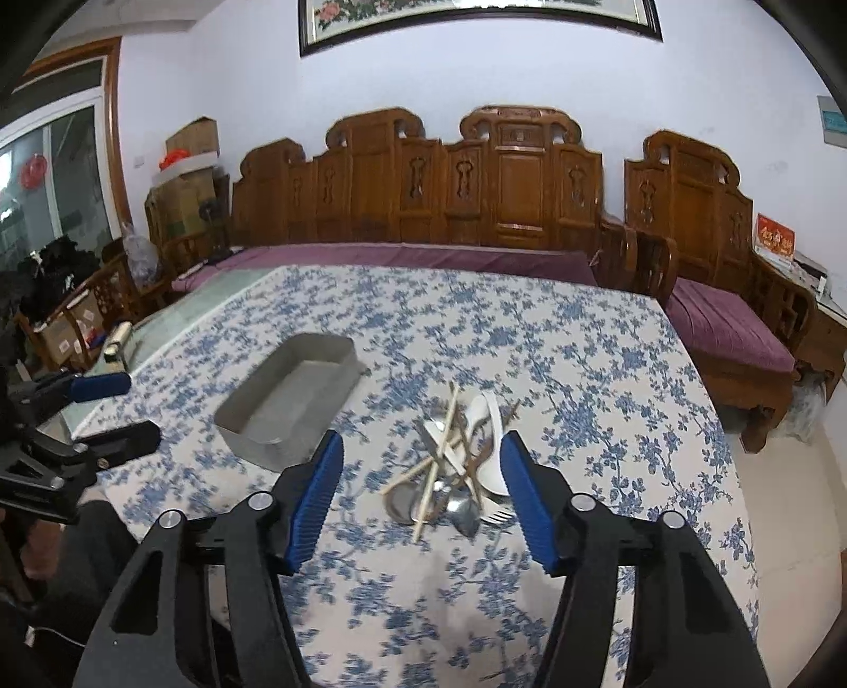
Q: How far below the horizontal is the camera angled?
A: approx. 33°
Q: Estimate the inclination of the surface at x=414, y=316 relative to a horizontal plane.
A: approx. 0°
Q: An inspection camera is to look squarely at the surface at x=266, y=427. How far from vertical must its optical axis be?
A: approx. 1°
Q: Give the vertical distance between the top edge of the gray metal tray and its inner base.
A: approx. 5.0 centimeters
